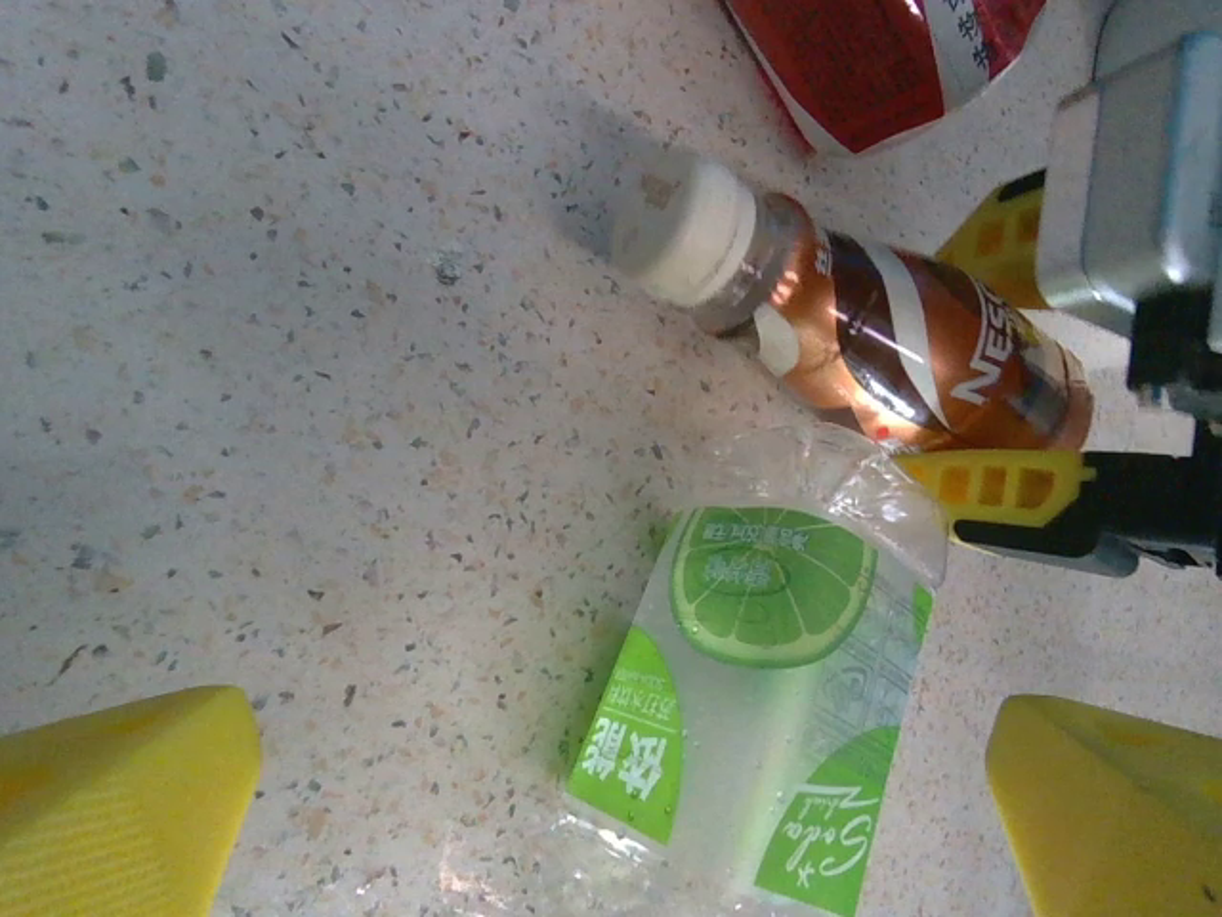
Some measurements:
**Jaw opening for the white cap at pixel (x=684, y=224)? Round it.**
1 inch

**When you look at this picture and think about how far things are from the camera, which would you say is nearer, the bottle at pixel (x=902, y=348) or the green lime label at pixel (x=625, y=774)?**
the green lime label

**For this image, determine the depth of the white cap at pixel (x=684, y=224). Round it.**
6 inches

